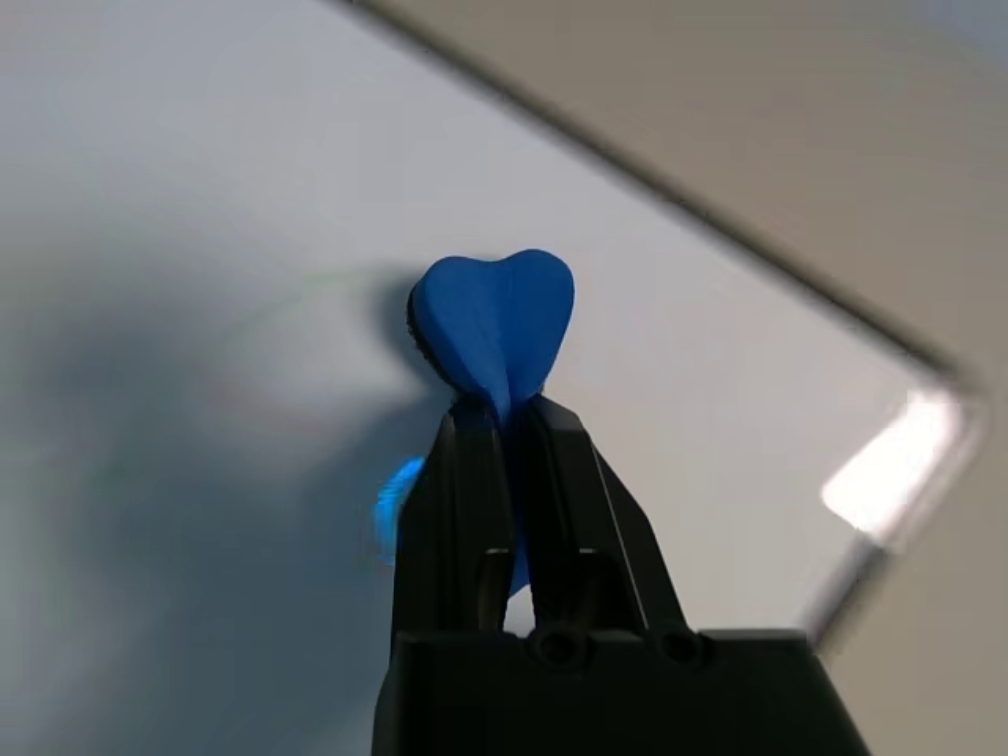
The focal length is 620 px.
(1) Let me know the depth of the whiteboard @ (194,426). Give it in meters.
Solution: approx. 0.170 m
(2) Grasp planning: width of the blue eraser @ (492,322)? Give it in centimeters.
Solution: approx. 3.7 cm
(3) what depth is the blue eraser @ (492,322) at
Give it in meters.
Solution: approx. 0.142 m
